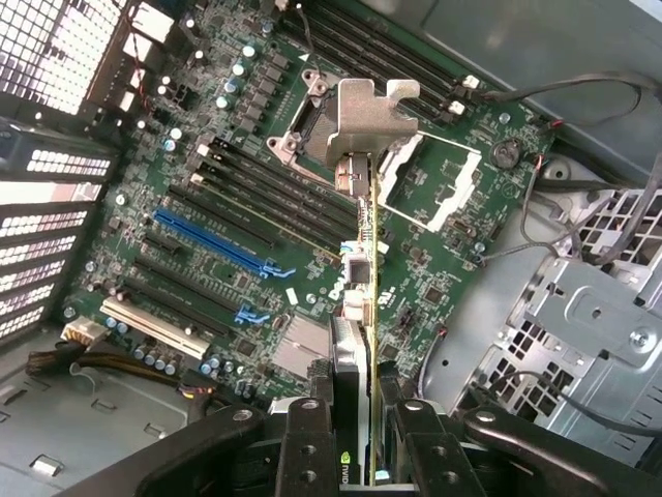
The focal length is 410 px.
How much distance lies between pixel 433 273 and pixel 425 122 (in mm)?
118

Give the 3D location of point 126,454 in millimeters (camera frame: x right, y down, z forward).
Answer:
(-125, 124, 249)

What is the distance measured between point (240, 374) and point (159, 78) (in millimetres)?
236

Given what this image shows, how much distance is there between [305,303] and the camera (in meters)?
0.33

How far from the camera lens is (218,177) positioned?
0.31 metres

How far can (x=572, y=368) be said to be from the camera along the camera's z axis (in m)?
0.27

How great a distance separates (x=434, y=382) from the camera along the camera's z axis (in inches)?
14.10

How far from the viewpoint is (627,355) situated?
260 mm

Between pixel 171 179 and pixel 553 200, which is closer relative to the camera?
pixel 171 179

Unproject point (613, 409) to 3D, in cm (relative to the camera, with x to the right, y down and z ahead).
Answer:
(18.7, 10.3, 26.5)

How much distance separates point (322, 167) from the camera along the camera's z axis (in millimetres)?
311

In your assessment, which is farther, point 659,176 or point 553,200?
point 553,200

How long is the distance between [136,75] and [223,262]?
0.15 metres

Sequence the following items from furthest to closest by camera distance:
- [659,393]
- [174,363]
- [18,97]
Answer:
1. [174,363]
2. [659,393]
3. [18,97]

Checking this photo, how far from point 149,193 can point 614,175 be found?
38.1 cm

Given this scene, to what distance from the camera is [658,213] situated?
27.2cm

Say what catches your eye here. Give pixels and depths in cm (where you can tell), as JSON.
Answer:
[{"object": "silver bracket", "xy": [361, 115]}, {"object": "CPU socket", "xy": [310, 130], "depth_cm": 30.5}, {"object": "gpu", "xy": [359, 280]}]

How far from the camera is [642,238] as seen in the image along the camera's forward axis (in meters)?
0.27
